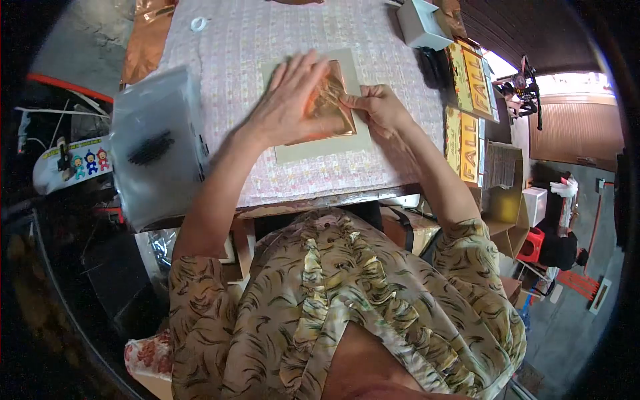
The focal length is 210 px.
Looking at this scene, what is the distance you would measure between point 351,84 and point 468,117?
0.322 meters

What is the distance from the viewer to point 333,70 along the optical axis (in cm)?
32.5

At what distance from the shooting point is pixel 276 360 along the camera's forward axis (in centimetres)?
15.0

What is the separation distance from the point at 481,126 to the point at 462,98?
130 millimetres

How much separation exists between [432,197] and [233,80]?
413 millimetres

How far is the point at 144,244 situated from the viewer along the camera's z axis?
79.0 centimetres

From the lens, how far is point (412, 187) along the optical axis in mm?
381

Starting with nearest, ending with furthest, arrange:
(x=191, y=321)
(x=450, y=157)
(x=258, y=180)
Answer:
(x=191, y=321) → (x=258, y=180) → (x=450, y=157)

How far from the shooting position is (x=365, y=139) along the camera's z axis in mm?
340

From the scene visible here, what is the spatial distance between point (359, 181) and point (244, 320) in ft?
0.958

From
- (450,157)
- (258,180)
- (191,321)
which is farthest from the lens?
(450,157)

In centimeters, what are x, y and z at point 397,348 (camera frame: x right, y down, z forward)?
(7.9, 14.5, 15.0)

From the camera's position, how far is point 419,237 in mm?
605

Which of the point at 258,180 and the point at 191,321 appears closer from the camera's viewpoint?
the point at 191,321

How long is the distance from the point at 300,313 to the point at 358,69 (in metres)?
0.417

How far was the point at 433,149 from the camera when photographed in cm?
28.6

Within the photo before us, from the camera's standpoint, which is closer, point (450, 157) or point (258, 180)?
point (258, 180)

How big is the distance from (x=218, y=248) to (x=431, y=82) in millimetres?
548

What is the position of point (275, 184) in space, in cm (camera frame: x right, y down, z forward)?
(-6.8, -2.5, 34.6)

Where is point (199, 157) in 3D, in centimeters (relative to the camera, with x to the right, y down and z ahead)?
(-19.9, -7.2, 30.6)

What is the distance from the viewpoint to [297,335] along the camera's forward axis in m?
0.172

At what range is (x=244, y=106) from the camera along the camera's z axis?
0.321 m
